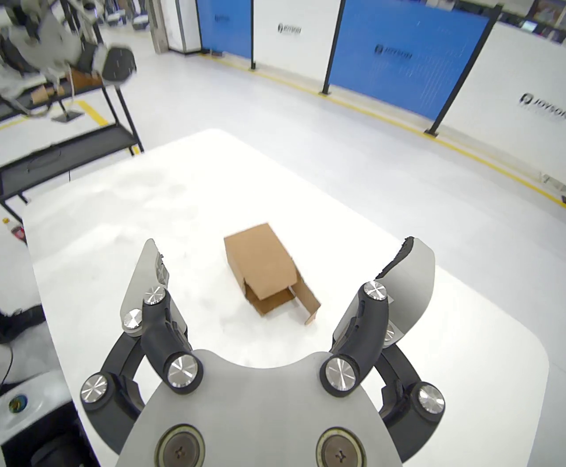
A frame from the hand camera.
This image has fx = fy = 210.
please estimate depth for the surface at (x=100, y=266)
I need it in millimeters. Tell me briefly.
From the lens, the surface at (x=100, y=266) is about 392 mm away.
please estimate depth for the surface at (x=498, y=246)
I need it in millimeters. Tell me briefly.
From the lens, the surface at (x=498, y=246) is about 1248 mm away.
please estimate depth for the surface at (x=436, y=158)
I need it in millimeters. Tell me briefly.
From the lens, the surface at (x=436, y=158) is about 1828 mm away.
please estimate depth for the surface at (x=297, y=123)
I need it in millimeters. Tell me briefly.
From the lens, the surface at (x=297, y=123) is about 2096 mm away.
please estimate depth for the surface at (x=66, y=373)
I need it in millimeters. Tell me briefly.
From the lens, the surface at (x=66, y=373) is about 284 mm away.
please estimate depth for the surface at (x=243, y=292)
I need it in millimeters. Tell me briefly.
From the lens, the surface at (x=243, y=292) is about 361 mm away.
